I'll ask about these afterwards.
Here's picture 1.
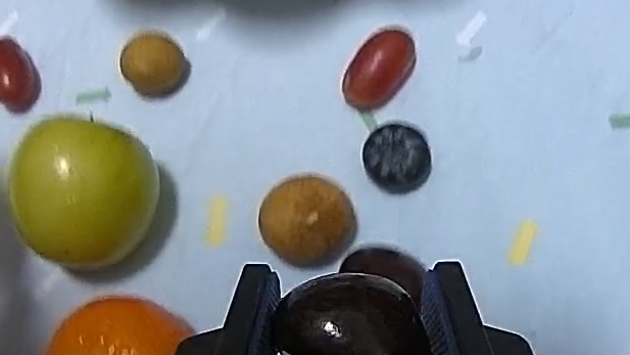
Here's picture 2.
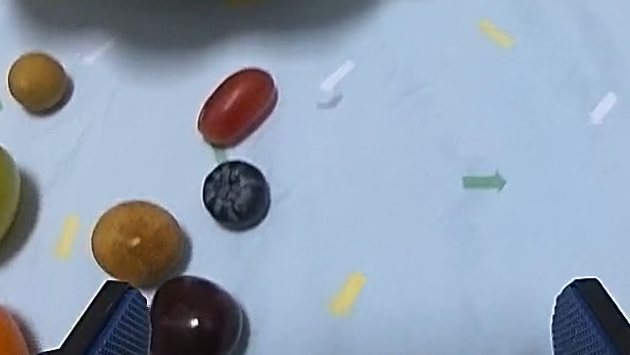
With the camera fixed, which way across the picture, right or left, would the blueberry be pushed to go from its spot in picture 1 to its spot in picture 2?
left

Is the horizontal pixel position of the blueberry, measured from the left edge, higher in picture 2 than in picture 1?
no

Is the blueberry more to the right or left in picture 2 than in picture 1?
left

